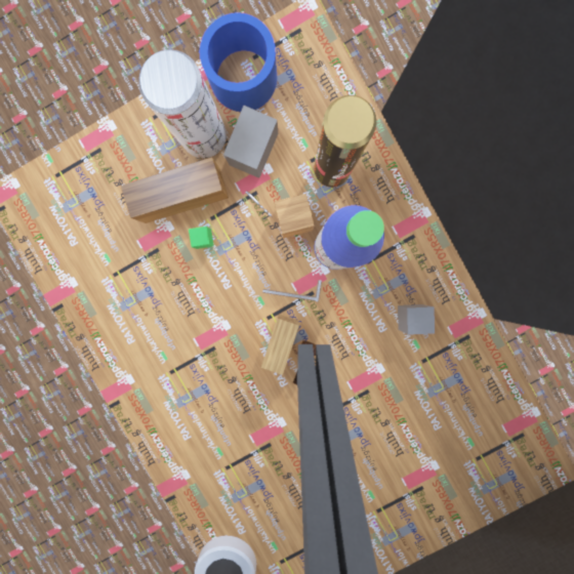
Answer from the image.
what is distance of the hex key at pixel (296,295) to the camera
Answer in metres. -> The depth is 0.422 metres.
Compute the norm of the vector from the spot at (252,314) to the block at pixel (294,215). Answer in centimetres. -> Straight line: 15.5 centimetres.
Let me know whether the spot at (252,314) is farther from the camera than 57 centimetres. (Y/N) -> N
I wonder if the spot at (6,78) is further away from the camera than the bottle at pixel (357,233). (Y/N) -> Y
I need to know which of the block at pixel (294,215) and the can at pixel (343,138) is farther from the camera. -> Farther: the block
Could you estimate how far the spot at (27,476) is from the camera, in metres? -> I'd say 1.138 metres.
